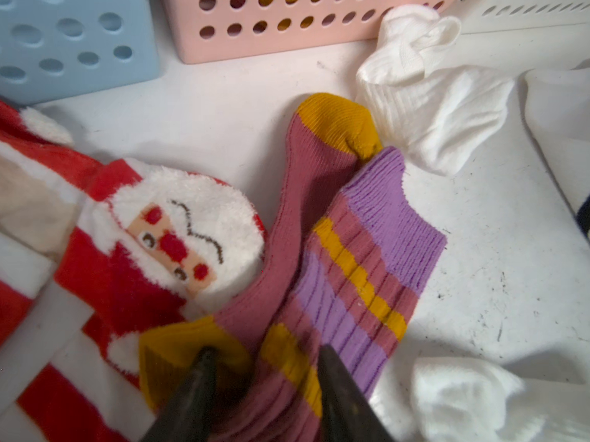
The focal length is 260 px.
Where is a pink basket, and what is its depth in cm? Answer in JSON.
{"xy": [226, 21], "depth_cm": 13.1}
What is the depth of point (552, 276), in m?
0.17
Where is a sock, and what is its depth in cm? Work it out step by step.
Location: (436, 112)
Opposite edges: (378, 40), (483, 141)
Apparent span = √((483 - 378)² + (141 - 40)²) = 146 px
Real span ≈ 8.4 cm
Depth = focal length × real span / apparent span = 260 × 8.4 / 146 = 15.0 cm
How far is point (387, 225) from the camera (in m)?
0.13
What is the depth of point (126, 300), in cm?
9.8
